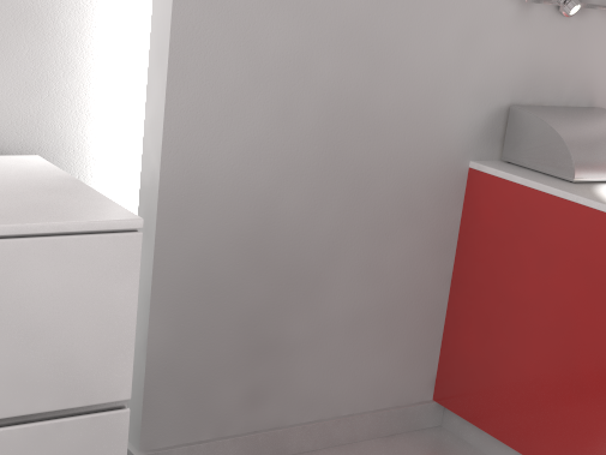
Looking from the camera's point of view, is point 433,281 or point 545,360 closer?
point 545,360

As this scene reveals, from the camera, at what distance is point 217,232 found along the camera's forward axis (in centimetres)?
281

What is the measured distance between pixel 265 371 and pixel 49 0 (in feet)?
3.82

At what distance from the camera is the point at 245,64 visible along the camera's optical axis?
2.72 metres

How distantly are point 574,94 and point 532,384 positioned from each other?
0.97m

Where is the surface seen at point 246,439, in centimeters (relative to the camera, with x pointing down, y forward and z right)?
(61, 303, -16)

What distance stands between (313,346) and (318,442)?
0.31m

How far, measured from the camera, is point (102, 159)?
9.21ft

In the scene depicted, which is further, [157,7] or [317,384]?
[317,384]

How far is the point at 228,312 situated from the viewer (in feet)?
9.52

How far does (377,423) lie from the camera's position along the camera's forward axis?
3301mm

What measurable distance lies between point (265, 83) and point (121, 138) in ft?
1.34

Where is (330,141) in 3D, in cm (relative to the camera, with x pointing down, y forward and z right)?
(-24, 294, 8)

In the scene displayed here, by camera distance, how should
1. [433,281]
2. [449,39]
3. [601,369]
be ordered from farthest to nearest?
[433,281] > [449,39] > [601,369]

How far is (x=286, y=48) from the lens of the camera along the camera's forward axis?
2.78 m

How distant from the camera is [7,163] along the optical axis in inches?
98.2

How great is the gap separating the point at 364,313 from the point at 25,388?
1303 millimetres

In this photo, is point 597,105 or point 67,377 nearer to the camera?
point 67,377

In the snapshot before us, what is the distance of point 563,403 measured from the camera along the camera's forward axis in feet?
9.74

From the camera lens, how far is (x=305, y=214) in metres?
2.96

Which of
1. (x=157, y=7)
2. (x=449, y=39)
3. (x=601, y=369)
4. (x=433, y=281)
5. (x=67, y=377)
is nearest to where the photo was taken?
(x=67, y=377)

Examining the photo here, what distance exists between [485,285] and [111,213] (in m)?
1.42

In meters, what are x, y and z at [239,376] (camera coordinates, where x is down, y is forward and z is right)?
(0.42, 2.98, -0.18)
